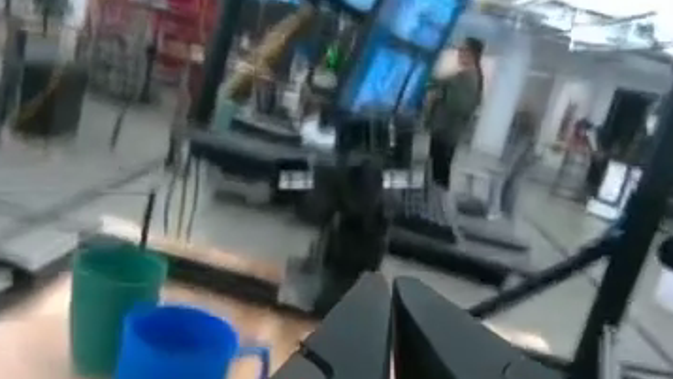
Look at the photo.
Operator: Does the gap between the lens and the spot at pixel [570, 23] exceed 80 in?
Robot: yes
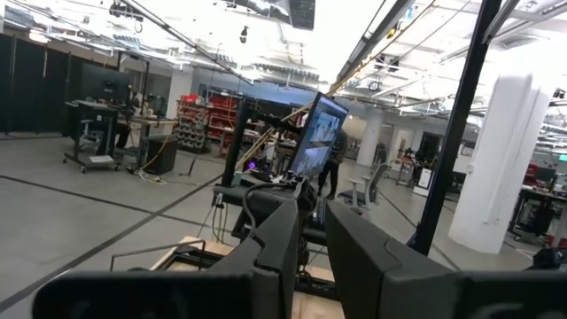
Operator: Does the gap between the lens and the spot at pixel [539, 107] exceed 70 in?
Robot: yes
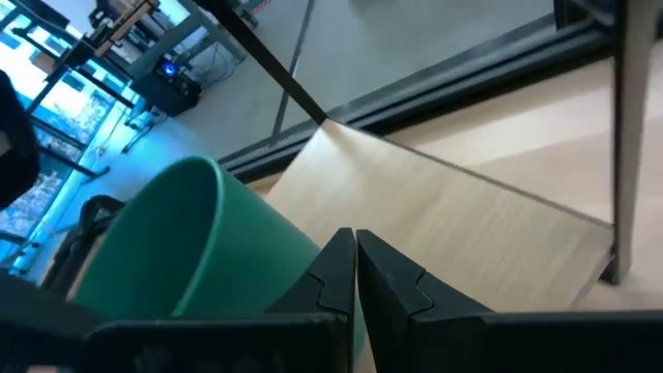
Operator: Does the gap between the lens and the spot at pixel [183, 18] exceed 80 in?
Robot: yes
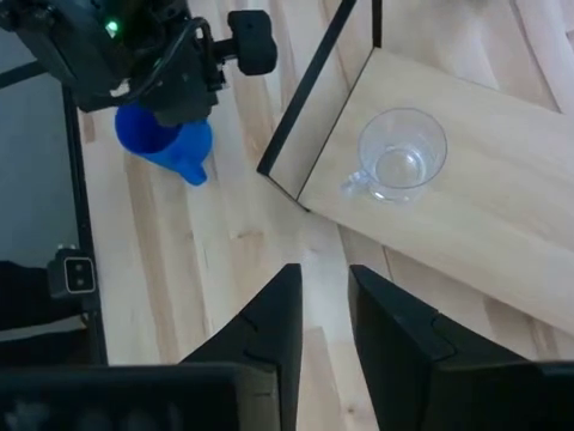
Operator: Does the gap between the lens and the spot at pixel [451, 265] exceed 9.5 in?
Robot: yes
